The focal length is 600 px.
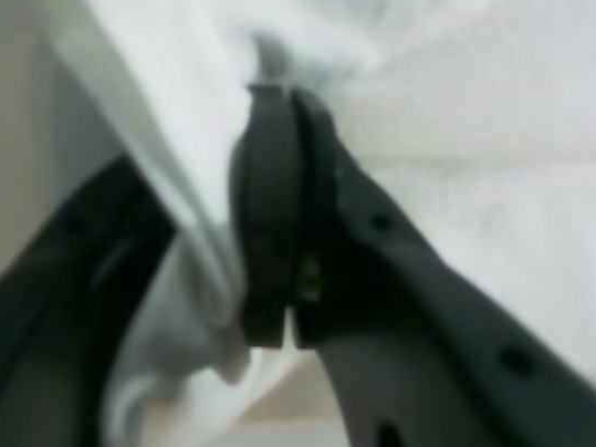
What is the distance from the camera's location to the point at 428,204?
13.6cm

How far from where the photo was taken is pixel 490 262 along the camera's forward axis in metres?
0.144

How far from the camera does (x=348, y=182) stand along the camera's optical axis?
95 millimetres

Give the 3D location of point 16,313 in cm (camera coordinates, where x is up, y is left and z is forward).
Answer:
(-1.0, 3.3, 6.8)

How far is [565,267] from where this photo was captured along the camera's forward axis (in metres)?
0.151

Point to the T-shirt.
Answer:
(570, 94)

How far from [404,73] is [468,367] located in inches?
3.02

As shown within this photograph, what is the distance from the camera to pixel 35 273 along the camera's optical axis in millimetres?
74

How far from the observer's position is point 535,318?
0.150m

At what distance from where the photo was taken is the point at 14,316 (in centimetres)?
6.7

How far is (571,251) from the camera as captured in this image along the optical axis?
150 mm

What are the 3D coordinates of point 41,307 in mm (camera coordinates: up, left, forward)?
(-10, 30, 69)
